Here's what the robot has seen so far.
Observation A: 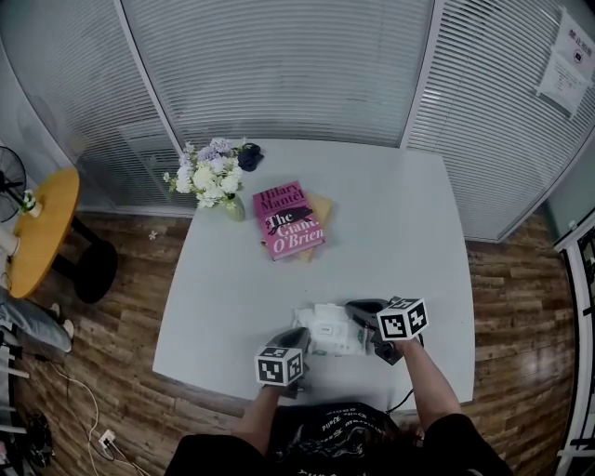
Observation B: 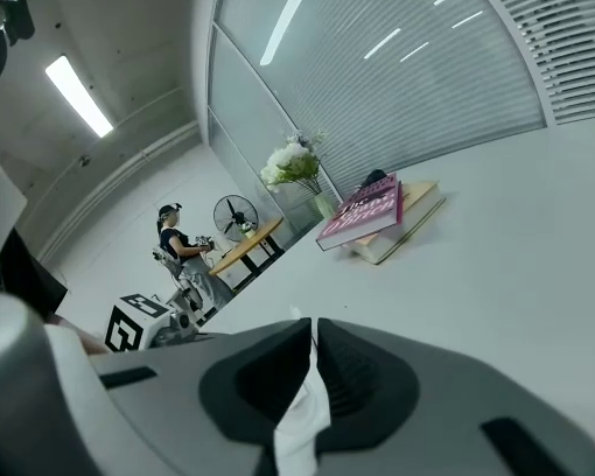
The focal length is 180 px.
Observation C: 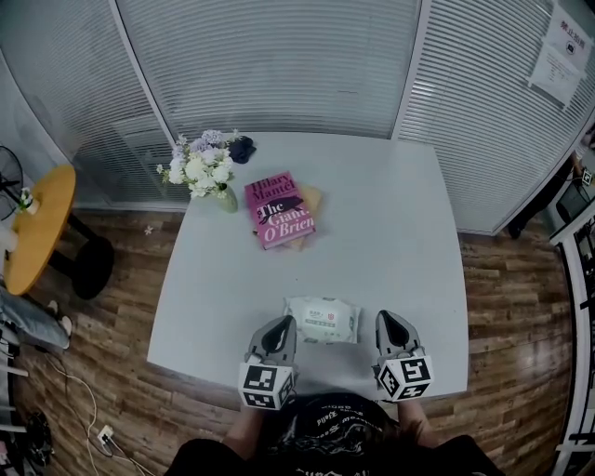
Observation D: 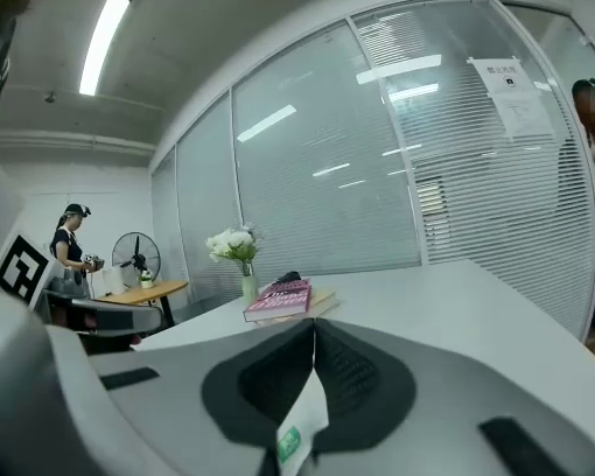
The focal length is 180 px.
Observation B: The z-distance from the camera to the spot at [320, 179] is 1.195 m.
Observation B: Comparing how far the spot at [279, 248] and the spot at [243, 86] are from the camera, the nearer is the spot at [243, 86].
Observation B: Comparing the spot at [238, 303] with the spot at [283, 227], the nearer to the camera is the spot at [238, 303].
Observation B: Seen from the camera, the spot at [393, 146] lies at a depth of 0.645 m.
